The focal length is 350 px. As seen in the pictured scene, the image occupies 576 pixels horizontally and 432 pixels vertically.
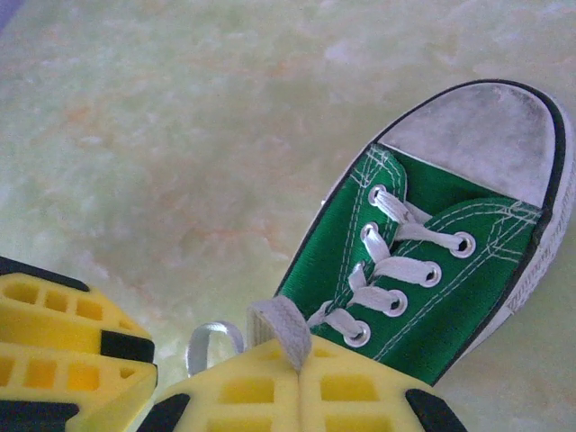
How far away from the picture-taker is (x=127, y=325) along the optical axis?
5.62 inches

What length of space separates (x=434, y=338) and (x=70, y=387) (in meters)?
0.12

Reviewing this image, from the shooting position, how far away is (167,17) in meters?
0.32

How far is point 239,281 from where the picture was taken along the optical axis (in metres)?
0.20

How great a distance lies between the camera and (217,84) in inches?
10.38

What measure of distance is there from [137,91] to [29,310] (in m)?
0.23

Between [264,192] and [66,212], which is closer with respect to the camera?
[264,192]

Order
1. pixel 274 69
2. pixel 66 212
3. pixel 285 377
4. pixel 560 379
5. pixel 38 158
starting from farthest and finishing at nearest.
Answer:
1. pixel 38 158
2. pixel 66 212
3. pixel 274 69
4. pixel 560 379
5. pixel 285 377

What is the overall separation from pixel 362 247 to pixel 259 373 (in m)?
0.09

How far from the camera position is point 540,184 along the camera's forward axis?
0.13 m

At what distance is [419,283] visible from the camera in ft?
0.41

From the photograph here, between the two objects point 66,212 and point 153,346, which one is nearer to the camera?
point 153,346

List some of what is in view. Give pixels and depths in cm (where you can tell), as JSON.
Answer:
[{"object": "white lace", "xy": [280, 329]}, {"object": "toe cap", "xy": [477, 135], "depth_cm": 13.8}]

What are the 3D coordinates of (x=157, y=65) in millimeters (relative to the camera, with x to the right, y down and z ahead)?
(-114, -130, 300)

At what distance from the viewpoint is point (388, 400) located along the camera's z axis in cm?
6.1

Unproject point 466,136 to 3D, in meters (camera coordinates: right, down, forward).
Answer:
(0.071, -0.032, 0.139)

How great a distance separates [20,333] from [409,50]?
23.4 cm

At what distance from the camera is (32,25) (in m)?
0.42
